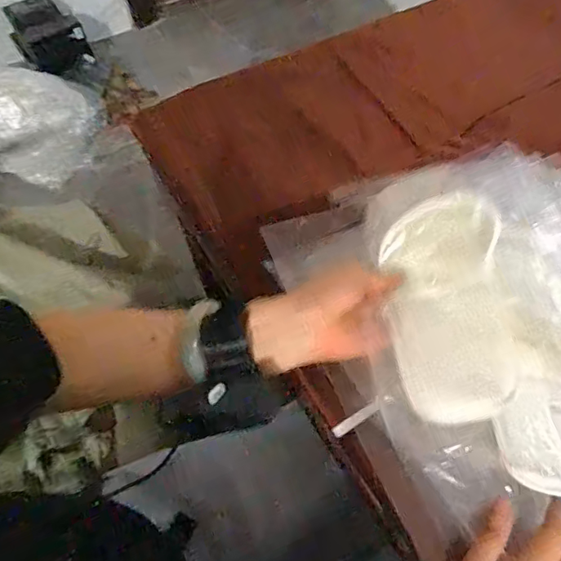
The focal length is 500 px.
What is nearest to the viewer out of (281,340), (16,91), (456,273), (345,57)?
(281,340)

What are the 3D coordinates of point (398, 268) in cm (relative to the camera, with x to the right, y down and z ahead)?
(10.3, -1.1, 42.2)

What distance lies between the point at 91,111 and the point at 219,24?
861 mm

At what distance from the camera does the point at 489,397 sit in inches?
13.83

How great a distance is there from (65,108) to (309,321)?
145.3 cm

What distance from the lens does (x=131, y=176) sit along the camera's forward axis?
1.76 m

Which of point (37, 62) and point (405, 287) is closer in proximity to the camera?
point (405, 287)

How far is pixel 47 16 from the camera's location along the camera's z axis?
1862 mm

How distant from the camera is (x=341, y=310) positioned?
1.266ft

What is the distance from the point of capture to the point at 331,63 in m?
0.73

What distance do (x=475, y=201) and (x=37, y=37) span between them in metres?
1.94

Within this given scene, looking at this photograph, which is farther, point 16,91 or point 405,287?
point 16,91

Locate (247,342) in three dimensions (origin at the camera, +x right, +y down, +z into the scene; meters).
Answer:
(-0.022, 0.046, 0.377)

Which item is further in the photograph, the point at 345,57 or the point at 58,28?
the point at 58,28

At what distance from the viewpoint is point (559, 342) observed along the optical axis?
438 mm

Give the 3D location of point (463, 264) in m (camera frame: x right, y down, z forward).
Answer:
(0.159, -0.014, 0.415)

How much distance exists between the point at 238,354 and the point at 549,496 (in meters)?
0.27

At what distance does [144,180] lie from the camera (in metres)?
1.77

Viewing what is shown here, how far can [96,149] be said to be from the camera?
1640 mm

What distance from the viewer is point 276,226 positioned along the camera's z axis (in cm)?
53.3

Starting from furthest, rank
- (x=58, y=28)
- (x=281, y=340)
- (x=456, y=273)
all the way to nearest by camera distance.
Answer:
(x=58, y=28) > (x=456, y=273) > (x=281, y=340)

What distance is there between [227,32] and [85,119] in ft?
2.97

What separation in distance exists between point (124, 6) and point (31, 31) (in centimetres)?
35.5
